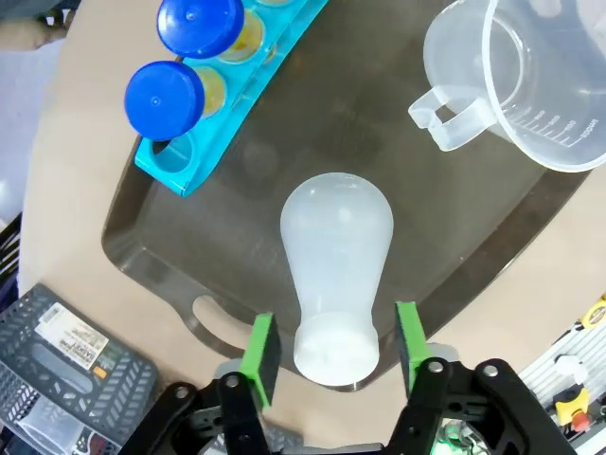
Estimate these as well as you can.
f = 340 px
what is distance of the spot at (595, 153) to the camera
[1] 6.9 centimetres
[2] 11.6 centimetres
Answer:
2
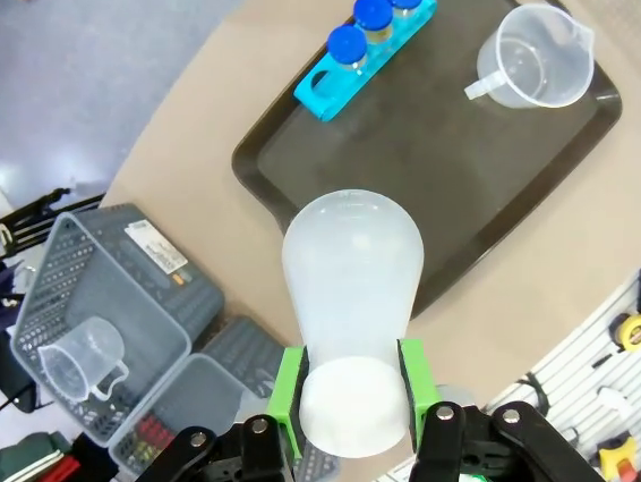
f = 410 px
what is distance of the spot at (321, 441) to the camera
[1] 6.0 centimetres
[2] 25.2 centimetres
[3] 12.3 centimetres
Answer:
3
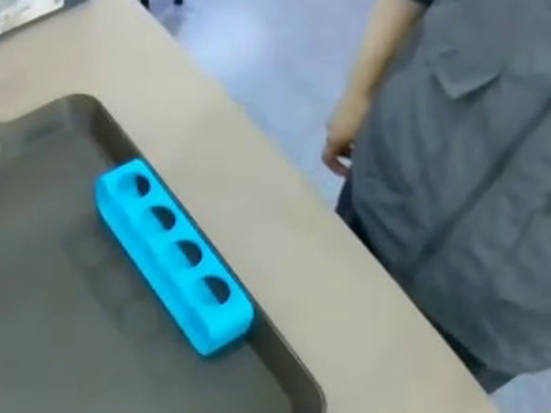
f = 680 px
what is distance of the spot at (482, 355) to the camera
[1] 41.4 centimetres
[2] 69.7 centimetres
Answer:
2
